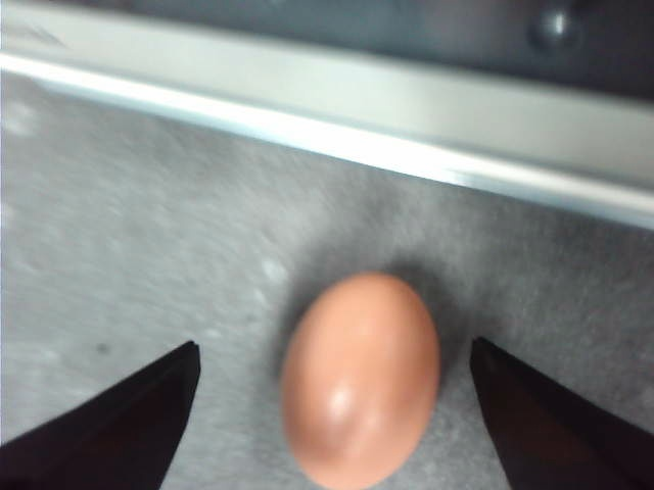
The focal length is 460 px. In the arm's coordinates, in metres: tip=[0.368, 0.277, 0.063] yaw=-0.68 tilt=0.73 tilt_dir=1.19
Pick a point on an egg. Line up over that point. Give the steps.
Egg: pixel (360, 381)
Going straight down, the gripper lands at: (338, 354)
Offset right in the picture: about 0.006 m
Offset up in the picture: about -0.007 m
Picture right, in the arm's axes = (cos(yaw), sin(yaw)) = (cos(-0.68), sin(-0.68)) = (0.778, -0.629)
Picture up, in the arm's axes = (-sin(yaw), cos(yaw)) = (0.629, 0.778)
Move = offset right * picture right + offset up * picture up = 0.006 * (0.778, -0.629) + (-0.007) * (0.629, 0.778) = (0.000, -0.009) m
Goal = tip + move = (0.368, 0.277) + (0.000, -0.009) = (0.368, 0.268) m
Length of the move = sqrt(0.000^2 + (-0.009)^2) = 0.009 m
Already lined up (within 0.02 m)? 0.009 < 0.02, so yes
